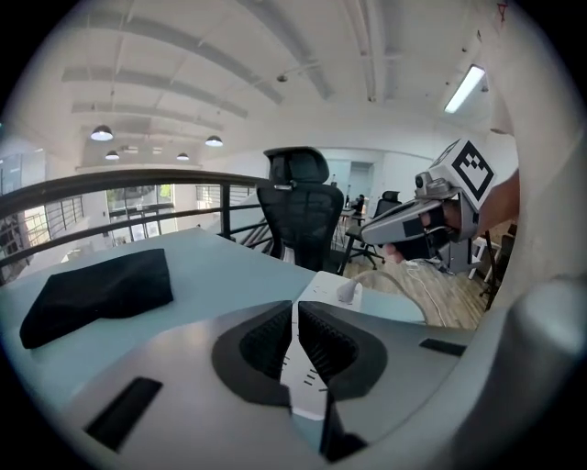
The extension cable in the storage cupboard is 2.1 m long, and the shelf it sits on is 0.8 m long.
Q1. How far away does the point at (333, 261) sit from the point where this was shot (centimetres)? A rough figure will do.
A1. 108

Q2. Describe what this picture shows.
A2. A gripper's black fingers are over a white power strip on a pale blue table, with a folded black cloth to the left, another handheld gripper to the right and an office with chairs behind.

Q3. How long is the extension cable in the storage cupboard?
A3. The extension cable is 2.1 m long.

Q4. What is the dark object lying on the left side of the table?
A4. A folded black cloth

Q5. Say the depth of the strip @ (316, 293). [centimetres] A rough figure will do.
A5. 21

Q6. whether the point at (337, 129) is farther from the viewer than the point at (281, 127)
Reply YES or NO.
A6. NO

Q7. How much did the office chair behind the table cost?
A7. Can't tell from the photo

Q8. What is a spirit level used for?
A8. It is used to check whether a surface is level or upright.

Q9. Is the white plug @ (348, 293) or is the point at (234, 248) the farther one from the camera?
A9. point at (234, 248)

